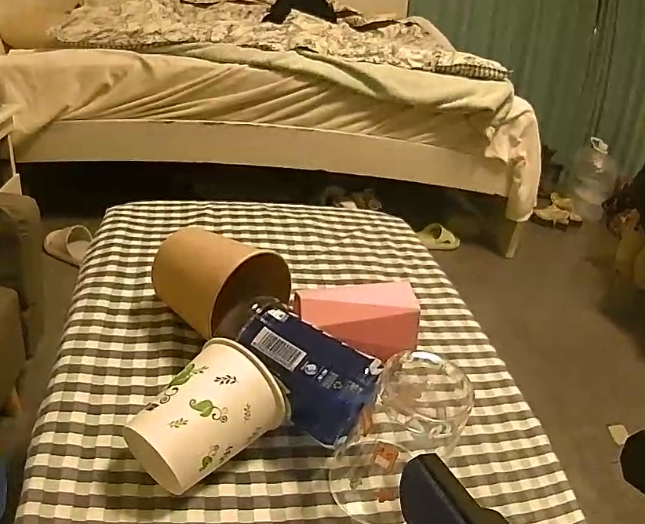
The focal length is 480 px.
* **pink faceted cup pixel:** x=364, y=316
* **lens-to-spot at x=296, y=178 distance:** 181.8 cm
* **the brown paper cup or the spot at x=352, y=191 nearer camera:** The brown paper cup
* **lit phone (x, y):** Can't see any lit phone
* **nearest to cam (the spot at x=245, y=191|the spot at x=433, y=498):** The spot at x=433, y=498
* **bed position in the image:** x=258, y=96
